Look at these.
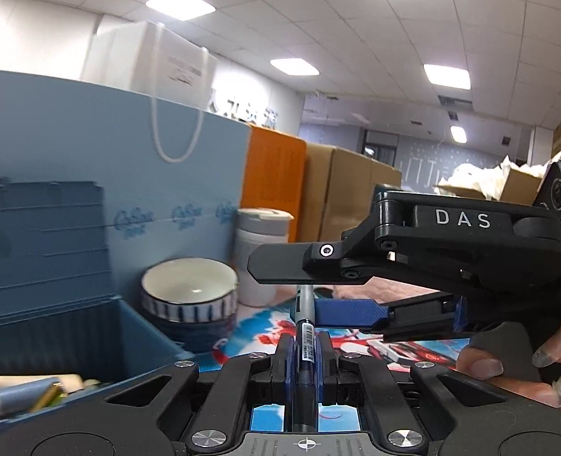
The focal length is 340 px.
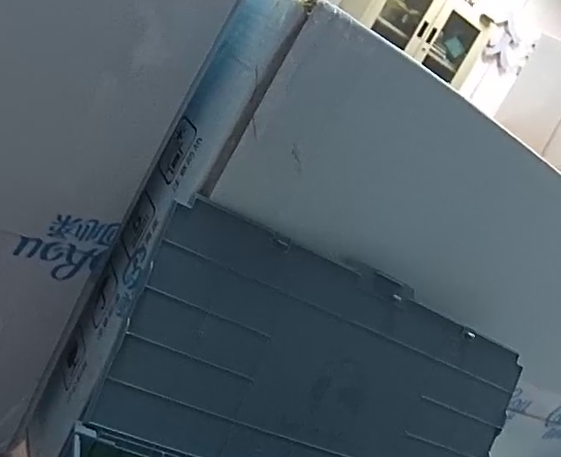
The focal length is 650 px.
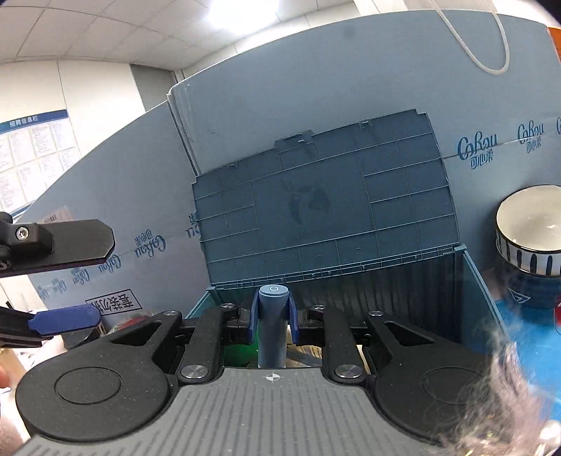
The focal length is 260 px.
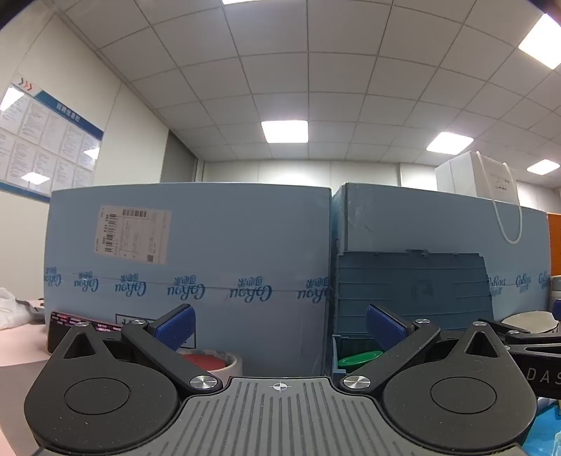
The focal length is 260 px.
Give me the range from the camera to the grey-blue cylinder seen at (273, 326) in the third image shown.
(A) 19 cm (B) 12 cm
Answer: (B)
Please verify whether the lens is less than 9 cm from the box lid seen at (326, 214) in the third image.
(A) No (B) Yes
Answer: (A)
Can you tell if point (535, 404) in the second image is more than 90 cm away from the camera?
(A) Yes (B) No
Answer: (B)
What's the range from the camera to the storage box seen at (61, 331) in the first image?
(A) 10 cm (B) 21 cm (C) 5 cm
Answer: (B)
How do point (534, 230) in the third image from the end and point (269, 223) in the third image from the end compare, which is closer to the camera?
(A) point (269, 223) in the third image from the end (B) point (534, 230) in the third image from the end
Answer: (A)
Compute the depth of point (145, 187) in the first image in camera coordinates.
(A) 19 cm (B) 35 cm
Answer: (B)
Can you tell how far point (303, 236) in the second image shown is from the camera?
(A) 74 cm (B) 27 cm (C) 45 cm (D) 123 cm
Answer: (B)
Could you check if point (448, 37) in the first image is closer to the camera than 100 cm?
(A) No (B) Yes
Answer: (A)
